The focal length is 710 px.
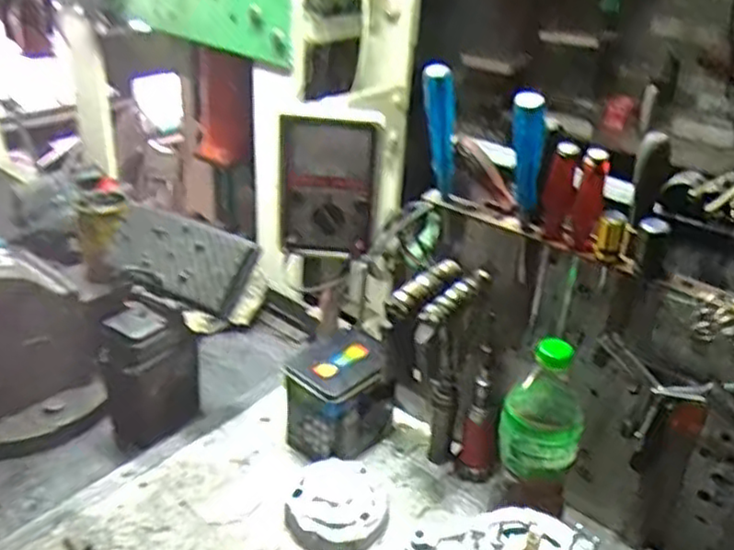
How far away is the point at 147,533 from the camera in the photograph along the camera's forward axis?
2.568 feet

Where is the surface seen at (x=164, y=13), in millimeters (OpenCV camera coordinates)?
(-368, -475, 1286)

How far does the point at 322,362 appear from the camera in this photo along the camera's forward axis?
0.858 m

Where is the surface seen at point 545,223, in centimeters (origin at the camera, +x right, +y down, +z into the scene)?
(17.2, -4.9, 68.1)

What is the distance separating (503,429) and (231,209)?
1223 millimetres

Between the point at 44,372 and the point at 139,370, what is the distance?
0.404ft

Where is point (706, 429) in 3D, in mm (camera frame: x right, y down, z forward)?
(329, 150, 685)

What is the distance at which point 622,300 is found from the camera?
2.238 feet

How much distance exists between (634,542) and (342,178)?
536 millimetres

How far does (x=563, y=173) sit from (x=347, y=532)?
1.458ft

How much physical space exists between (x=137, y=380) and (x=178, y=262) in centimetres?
16.1

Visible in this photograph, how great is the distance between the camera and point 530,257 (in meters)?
0.718

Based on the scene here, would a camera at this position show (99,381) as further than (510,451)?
Yes

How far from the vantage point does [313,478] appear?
823 mm

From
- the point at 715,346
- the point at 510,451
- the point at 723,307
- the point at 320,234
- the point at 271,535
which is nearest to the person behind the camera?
the point at 723,307

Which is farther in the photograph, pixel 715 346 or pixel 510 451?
pixel 510 451

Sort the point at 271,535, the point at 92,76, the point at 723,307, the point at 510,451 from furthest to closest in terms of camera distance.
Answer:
1. the point at 92,76
2. the point at 271,535
3. the point at 510,451
4. the point at 723,307

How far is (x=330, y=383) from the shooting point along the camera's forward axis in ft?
2.861

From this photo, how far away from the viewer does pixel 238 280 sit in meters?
0.877

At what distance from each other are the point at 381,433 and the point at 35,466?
0.440 meters

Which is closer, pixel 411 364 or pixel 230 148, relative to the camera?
pixel 411 364

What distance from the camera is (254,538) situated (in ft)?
2.582

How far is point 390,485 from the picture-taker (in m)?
0.852
